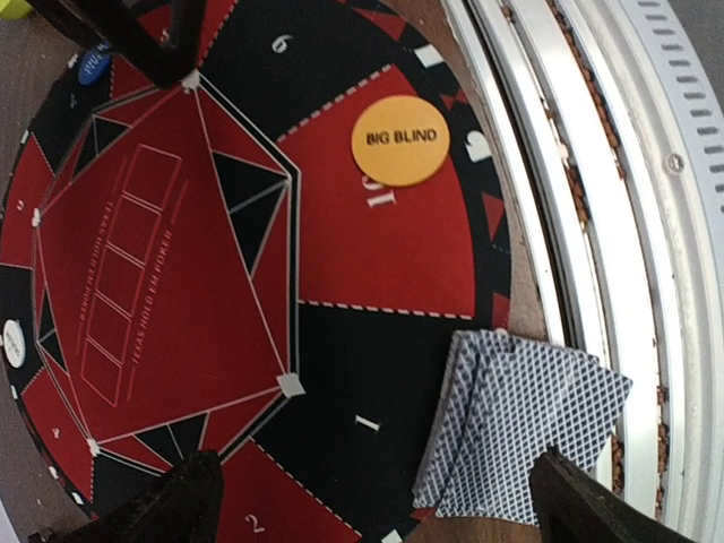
| distance between the surface at (x=283, y=79) and the surface at (x=519, y=408) | 21 cm |
| distance between the surface at (x=424, y=432) and the surface at (x=251, y=482) | 11 cm |
| distance between the surface at (x=209, y=419) and the surface at (x=183, y=441) | 3 cm |
